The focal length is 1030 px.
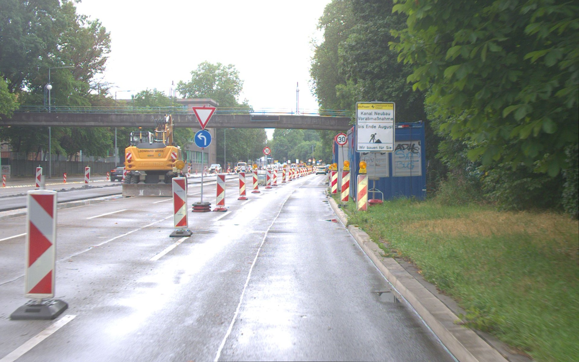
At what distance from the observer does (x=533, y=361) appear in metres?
7.30

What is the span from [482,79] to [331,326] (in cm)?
305

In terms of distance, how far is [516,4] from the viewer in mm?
11561

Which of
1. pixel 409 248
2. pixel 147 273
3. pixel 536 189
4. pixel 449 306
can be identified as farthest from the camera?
pixel 536 189

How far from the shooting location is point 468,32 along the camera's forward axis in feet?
37.2

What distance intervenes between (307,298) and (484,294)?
8.26 ft

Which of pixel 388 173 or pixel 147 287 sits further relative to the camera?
pixel 388 173

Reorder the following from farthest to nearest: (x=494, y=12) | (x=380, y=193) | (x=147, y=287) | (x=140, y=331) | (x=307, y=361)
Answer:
(x=380, y=193) → (x=147, y=287) → (x=494, y=12) → (x=140, y=331) → (x=307, y=361)

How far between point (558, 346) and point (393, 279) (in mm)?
6796

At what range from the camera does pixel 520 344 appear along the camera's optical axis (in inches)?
317

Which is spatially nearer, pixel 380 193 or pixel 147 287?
pixel 147 287

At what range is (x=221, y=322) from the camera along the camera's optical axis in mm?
10325

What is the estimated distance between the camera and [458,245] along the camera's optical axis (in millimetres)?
16082

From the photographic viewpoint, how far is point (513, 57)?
12.4 metres

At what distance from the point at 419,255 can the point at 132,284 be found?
4.34 meters

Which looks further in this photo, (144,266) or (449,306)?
(144,266)

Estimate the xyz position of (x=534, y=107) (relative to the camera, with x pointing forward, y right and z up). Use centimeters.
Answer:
(1025, 245, 69)

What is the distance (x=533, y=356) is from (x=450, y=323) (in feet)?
5.94

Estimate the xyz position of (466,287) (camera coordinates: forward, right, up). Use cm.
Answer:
(1105, 192, -117)

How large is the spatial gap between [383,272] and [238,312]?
5715 millimetres

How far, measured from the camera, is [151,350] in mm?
8745

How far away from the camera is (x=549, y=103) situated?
10.2 metres

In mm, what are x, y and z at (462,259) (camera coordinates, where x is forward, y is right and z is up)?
(13664, 2315, -1079)
